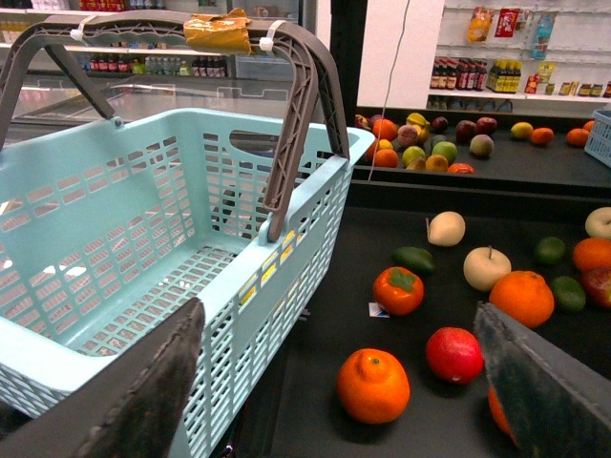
Q1. Which is nearer in depth, the pale blue basket at 144,219 or pixel 54,374?
A1. Pixel 54,374.

Q2. If I'm looking through this camera, how far away is pixel 151,203?
A2. 480 millimeters.

Q3. The orange at 373,385 — depth?
A3. 465 millimeters.

